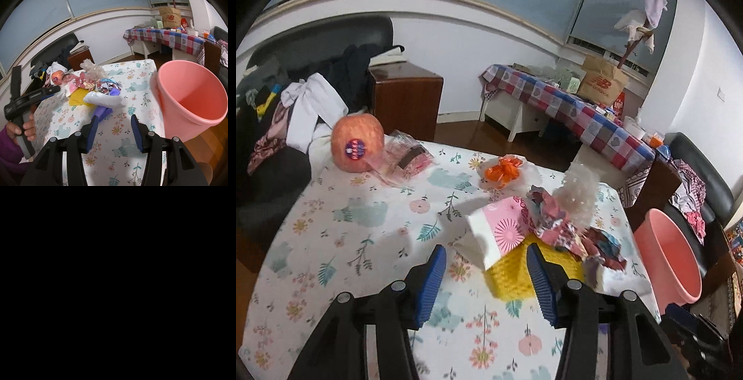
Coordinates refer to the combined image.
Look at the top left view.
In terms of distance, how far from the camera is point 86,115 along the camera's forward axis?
8.46 inches

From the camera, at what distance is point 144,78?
0.812 feet

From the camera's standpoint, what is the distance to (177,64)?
21.2 centimetres

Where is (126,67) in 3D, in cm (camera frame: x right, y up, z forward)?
(4.4, 10.0, 31.6)

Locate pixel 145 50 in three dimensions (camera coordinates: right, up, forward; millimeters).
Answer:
(499, 703, 1236)

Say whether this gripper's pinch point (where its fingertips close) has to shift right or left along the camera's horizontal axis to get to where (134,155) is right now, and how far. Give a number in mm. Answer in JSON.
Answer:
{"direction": "right", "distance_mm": 32}

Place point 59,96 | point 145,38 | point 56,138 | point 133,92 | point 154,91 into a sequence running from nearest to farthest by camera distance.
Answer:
point 56,138
point 154,91
point 133,92
point 59,96
point 145,38

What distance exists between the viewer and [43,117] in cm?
25.5

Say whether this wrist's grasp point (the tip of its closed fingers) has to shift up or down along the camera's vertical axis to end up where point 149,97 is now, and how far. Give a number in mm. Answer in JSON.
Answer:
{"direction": "up", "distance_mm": 29}

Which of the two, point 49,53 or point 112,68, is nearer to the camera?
point 112,68

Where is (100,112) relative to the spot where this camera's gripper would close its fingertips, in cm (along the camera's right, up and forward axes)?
(-3.0, 0.0, 4.8)

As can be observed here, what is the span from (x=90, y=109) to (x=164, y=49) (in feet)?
5.650

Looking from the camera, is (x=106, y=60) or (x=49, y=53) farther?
(x=106, y=60)

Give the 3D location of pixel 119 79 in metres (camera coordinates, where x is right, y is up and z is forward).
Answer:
(0.017, 0.050, 0.286)

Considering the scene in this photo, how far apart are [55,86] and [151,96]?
24.8cm

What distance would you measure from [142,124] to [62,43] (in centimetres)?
125.3

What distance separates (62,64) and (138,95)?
0.813 metres

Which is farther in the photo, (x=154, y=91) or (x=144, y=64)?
(x=144, y=64)

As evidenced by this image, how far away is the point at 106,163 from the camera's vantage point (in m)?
0.119

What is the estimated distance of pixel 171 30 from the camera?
2.151 feet

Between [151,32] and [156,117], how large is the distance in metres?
1.167

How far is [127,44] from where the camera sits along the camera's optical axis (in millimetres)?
1466

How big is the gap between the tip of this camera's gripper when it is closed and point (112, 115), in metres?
0.067

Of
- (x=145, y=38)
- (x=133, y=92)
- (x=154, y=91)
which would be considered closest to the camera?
(x=154, y=91)

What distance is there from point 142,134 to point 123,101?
89 millimetres

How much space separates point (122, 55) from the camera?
1548 mm

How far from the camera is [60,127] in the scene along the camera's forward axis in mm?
205
